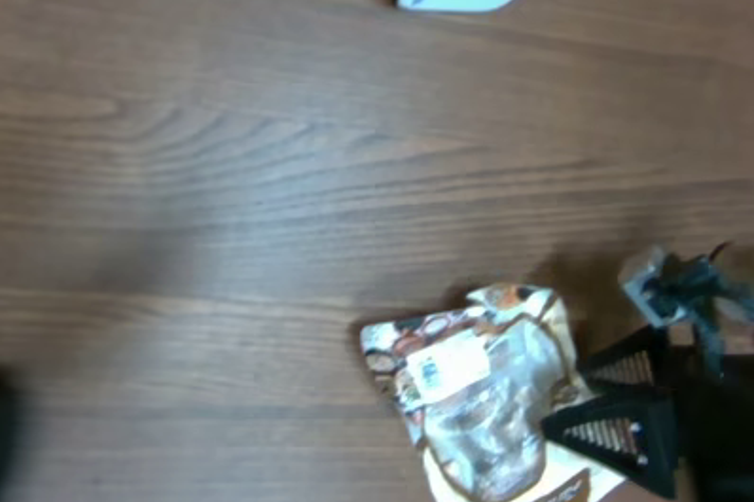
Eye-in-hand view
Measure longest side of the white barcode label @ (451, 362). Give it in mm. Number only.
53

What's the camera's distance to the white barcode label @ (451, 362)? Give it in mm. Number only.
413

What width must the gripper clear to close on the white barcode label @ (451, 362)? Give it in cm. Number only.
3

